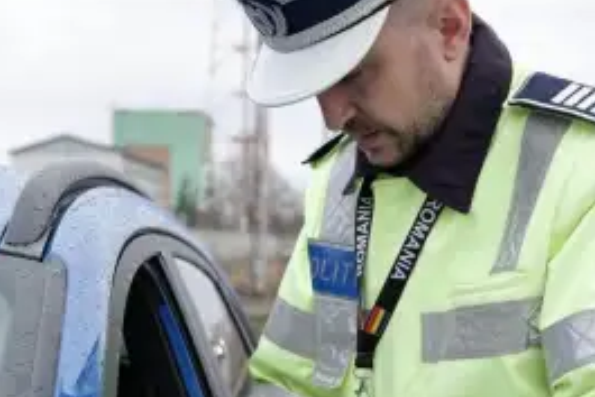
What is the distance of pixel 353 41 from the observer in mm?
1710

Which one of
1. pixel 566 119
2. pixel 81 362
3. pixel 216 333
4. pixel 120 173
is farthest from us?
pixel 216 333

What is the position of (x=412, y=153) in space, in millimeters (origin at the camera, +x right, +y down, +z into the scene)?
(149, -59, 1858)

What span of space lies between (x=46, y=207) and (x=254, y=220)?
29.5 metres

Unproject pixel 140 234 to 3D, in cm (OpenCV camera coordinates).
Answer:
(-22, 5, 204)

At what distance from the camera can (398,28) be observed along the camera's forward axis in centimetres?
175

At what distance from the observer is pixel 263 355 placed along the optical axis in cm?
217

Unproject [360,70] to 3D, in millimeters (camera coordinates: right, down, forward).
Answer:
(78, -157, 1770)

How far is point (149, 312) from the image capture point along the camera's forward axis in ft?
7.69

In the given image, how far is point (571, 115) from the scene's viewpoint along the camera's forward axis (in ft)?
5.99

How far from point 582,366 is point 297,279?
2.08 ft

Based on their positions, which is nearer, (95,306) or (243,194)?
(95,306)

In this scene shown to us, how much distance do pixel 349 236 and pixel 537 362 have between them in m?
0.36

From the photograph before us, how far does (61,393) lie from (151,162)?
5430 cm

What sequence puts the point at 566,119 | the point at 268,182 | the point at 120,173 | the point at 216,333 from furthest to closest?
the point at 268,182
the point at 216,333
the point at 120,173
the point at 566,119

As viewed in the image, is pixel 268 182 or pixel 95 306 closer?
pixel 95 306

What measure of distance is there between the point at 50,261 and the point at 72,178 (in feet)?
0.77

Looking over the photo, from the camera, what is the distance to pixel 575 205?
177 centimetres

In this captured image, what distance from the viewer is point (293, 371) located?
2127 millimetres

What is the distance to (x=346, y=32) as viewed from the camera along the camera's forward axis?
171 cm

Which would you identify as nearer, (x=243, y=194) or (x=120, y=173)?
(x=120, y=173)

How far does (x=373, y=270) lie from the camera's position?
1.95 metres

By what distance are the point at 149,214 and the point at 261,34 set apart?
0.47 m
